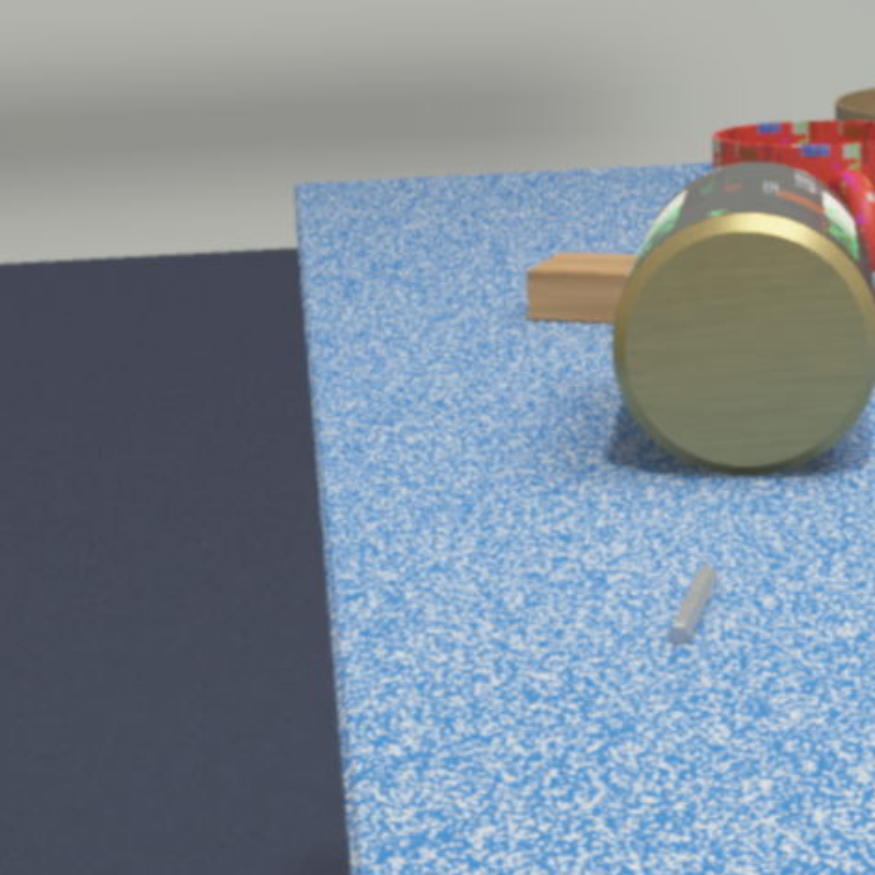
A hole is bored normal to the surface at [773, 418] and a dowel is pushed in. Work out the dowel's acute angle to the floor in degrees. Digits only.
0
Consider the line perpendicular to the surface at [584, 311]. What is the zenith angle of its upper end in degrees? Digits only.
88
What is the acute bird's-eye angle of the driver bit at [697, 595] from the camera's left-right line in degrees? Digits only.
74
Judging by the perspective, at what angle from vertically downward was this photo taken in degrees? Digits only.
75
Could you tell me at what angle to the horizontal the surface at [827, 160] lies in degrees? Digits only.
89
